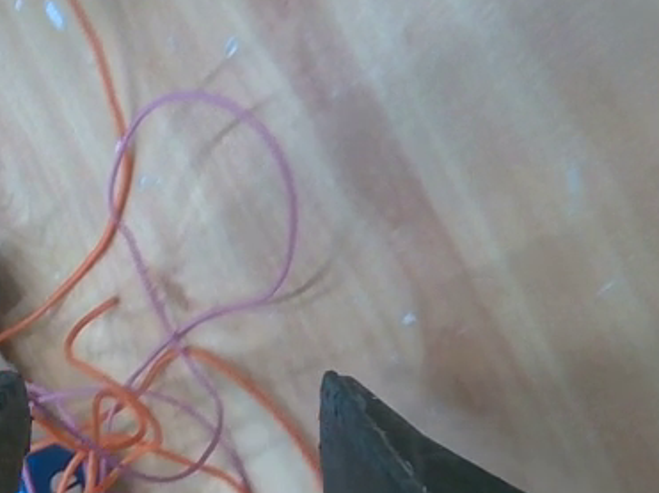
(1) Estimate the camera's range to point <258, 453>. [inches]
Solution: 7.2 inches.
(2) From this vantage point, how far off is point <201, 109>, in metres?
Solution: 0.173 metres.
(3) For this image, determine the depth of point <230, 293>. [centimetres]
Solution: 17.8 centimetres or so.
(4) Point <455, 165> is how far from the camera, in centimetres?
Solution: The depth is 15.1 centimetres.
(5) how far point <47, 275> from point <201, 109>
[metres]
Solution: Best guess: 0.071 metres.
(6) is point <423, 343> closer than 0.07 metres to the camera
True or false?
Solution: False
